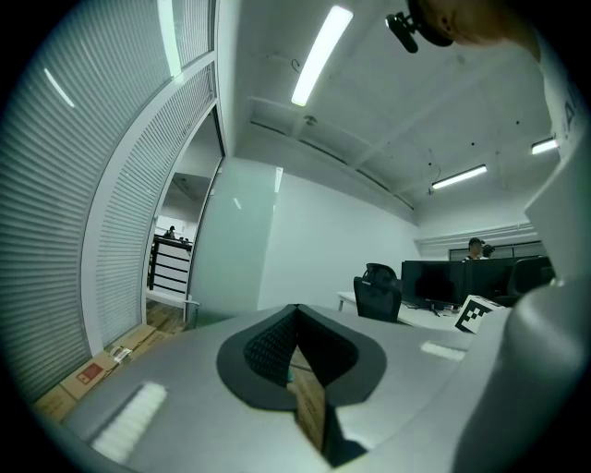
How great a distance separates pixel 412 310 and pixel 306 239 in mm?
1697

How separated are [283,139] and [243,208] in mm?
1943

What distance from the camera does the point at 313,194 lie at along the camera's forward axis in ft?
7.986

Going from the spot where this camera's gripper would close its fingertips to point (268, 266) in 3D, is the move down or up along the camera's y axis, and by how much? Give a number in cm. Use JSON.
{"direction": "down", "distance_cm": 39.3}

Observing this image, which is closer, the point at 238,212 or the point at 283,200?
the point at 238,212

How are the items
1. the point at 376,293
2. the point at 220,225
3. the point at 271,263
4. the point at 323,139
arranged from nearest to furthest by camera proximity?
the point at 376,293, the point at 220,225, the point at 271,263, the point at 323,139

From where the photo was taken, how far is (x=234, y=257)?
161.4 cm

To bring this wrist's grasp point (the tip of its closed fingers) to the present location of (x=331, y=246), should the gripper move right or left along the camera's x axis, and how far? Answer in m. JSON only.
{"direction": "right", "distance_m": 0.631}

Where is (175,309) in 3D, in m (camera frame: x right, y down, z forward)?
(-1.742, 1.059, 1.512)

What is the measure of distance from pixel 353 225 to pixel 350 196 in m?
0.646

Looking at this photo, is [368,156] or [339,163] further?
[339,163]

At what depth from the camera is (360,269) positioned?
2.545 m

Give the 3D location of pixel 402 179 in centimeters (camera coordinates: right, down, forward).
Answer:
(281.4, -150.4, 300.4)

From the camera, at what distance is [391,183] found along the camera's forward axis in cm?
332.6

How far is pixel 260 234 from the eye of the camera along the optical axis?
1.733 meters

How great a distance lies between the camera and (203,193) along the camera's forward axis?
2672 mm

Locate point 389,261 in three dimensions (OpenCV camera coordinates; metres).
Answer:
(2.174, 0.594, 2.856)

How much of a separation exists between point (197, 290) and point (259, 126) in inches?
126.44

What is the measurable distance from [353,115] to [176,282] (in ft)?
13.175

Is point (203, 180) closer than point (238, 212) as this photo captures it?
No

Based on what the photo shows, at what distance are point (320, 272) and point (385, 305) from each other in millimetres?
1486

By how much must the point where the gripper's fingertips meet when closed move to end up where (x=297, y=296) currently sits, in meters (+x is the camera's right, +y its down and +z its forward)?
(0.025, 0.889, 1.978)

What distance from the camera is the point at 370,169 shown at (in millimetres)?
3121

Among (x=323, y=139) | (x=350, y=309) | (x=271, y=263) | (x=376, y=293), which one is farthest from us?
(x=323, y=139)

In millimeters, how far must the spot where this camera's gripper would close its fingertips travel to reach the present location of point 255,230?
1699

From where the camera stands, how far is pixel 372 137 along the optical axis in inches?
83.80

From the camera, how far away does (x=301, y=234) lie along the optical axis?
224.5 centimetres
